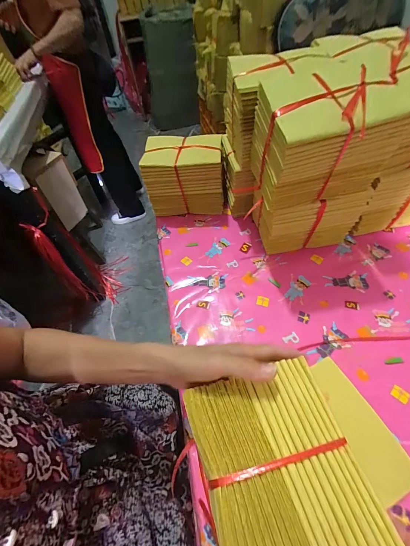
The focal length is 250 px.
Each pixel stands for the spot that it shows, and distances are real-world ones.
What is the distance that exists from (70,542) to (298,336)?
14.49 inches

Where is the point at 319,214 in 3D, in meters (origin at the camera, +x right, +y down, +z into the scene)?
(0.192, -0.098, 0.421)

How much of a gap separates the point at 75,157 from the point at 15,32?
2.126 ft

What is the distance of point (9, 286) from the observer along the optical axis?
4.218ft

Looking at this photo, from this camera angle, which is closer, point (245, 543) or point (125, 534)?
point (245, 543)

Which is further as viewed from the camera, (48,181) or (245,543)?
(48,181)

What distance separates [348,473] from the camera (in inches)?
8.40

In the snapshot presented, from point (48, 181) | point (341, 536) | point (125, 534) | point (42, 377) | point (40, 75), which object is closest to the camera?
point (341, 536)

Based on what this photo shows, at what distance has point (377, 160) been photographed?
341mm

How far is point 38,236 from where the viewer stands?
945 mm

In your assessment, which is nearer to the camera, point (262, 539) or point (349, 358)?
point (262, 539)

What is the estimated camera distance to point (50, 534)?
0.241 m

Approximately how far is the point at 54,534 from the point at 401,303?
21.74 inches

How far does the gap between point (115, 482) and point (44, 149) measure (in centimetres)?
125.1

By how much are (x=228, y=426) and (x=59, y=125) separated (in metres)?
2.362

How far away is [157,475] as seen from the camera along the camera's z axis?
17.60 inches

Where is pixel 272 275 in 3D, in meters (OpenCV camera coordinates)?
(0.128, 0.005, 0.475)

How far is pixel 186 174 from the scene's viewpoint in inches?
19.83

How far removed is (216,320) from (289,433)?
0.221m

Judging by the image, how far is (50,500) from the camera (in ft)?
0.819

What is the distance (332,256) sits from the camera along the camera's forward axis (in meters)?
0.494

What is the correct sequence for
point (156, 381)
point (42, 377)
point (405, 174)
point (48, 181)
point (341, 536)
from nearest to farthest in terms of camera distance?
point (341, 536)
point (156, 381)
point (42, 377)
point (405, 174)
point (48, 181)

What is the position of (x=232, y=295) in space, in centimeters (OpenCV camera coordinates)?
(5.1, 4.1, 45.9)
